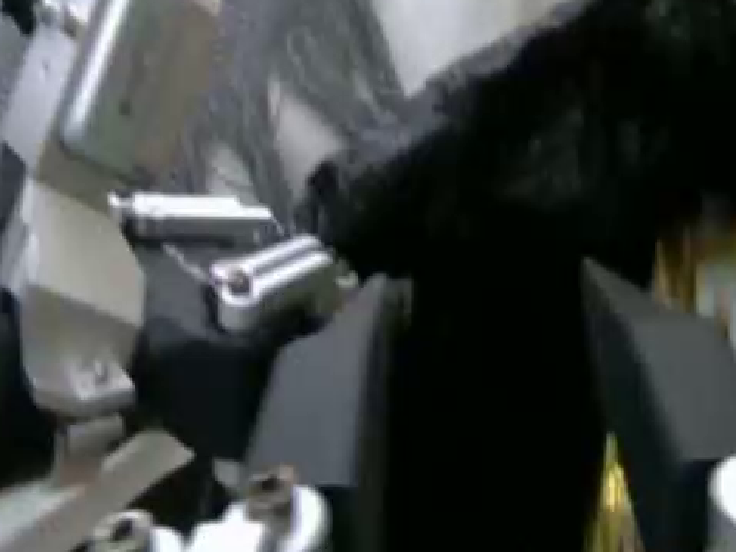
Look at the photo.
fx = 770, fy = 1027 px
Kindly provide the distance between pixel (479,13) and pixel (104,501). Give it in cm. approximately 35 centimetres
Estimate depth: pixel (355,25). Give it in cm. approximately 48 centimetres
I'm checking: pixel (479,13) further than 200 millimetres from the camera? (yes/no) yes
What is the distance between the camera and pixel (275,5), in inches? approximately 19 inches
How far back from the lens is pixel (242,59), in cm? approximately 47 centimetres
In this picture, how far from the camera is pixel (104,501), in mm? approximately 542 millimetres
